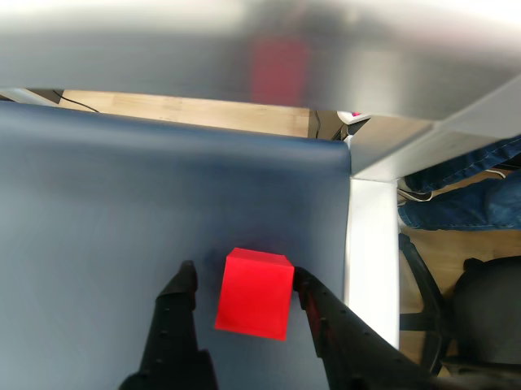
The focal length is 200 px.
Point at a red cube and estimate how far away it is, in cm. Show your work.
Position in the image: (257, 282)
Endpoints: (221, 287), (289, 299)
Apparent span = sqrt((289 - 221)**2 + (299 - 287)**2) = 69 px
Real span ~ 3.2 cm
Distance = focal length * real span / apparent span = 200 * 3.2 / 69 = 9.3 cm
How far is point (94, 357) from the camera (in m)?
0.125
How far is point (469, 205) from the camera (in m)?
0.462
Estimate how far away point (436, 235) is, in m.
0.648
